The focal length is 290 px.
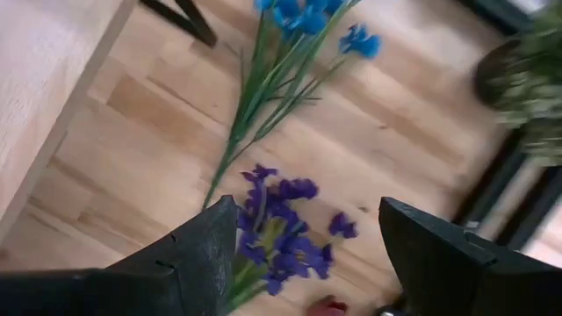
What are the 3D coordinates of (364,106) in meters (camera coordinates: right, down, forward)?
(0.082, -0.054, 0.297)

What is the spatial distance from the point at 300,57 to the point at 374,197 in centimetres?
16.6

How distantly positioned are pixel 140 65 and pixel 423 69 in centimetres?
29.0

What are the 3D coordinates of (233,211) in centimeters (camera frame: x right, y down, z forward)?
(-1.8, 1.8, 9.6)

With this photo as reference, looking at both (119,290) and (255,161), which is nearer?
(119,290)

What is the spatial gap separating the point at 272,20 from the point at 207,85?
91 millimetres

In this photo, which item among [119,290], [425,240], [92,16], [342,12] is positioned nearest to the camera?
[119,290]

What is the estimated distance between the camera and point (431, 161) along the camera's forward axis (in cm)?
30.5

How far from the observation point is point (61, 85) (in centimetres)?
14.3

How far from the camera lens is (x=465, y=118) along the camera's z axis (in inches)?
11.83

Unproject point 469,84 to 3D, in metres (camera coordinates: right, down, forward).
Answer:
(0.192, -0.077, 0.297)

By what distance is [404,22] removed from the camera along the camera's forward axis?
0.943 feet

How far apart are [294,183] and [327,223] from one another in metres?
0.056

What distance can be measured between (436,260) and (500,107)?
0.299 metres

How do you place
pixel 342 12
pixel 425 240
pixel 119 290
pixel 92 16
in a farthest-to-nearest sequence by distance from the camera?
pixel 342 12, pixel 92 16, pixel 425 240, pixel 119 290

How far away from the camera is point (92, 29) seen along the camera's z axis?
140 mm

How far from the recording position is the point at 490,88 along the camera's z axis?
11.01 inches

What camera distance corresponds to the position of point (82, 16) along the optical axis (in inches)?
5.47

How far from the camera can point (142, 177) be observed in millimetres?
298

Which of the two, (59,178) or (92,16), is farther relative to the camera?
(59,178)

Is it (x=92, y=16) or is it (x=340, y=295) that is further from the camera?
(x=340, y=295)

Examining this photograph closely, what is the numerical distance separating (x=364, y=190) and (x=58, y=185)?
0.323 meters

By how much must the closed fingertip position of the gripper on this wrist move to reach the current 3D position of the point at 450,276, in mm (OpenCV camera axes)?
(29, 10, -42)

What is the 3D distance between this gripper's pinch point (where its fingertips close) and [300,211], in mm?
195

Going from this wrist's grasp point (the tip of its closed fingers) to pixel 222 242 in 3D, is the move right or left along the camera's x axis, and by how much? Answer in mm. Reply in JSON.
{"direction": "left", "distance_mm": 30}

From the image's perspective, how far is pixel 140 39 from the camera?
0.927 ft

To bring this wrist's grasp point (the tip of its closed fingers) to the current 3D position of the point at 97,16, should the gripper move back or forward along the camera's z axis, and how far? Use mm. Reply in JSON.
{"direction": "forward", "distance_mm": 30}
